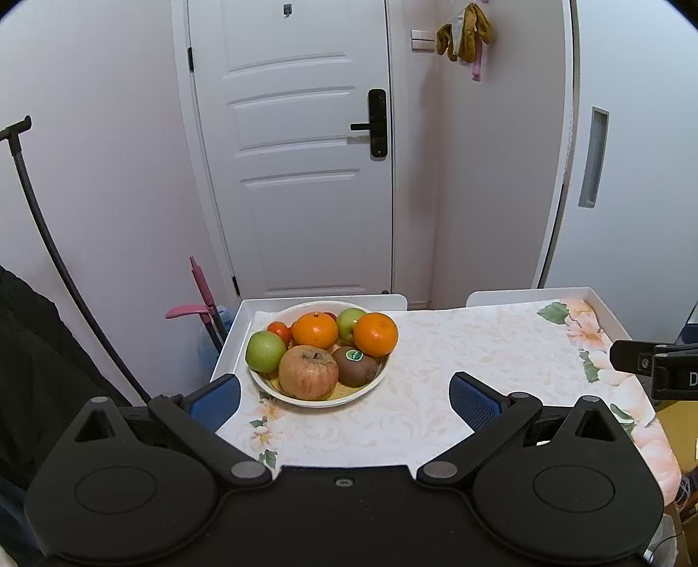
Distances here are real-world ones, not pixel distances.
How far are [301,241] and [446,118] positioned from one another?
79.9cm

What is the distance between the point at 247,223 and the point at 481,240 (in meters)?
0.97

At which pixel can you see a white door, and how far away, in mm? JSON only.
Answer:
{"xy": [296, 165], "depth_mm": 1206}

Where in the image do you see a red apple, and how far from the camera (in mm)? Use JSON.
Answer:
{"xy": [308, 372], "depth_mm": 356}

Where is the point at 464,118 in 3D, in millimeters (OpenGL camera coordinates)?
(365, 563, -831)

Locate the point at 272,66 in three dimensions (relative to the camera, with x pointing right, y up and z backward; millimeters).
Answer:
(-268, 884, -957)

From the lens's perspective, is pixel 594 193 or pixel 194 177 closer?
pixel 594 193

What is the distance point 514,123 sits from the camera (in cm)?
55.3

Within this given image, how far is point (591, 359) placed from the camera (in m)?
0.41

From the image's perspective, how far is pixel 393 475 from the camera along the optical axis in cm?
6.0

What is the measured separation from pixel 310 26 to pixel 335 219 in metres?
0.82

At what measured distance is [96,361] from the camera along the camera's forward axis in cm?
64.5

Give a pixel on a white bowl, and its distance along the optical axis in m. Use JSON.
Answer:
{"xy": [371, 386], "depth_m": 0.379}

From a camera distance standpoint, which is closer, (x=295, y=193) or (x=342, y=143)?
(x=342, y=143)

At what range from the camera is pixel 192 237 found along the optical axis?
3.959 feet

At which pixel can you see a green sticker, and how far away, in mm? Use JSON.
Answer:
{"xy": [354, 355], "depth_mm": 409}

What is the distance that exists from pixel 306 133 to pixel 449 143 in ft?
1.76

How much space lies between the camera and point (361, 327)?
0.41 m

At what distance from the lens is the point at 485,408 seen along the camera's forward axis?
10.4 cm

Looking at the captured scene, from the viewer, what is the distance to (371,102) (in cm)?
103.8

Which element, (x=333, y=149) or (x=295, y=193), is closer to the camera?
(x=333, y=149)

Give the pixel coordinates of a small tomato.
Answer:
(279,332)
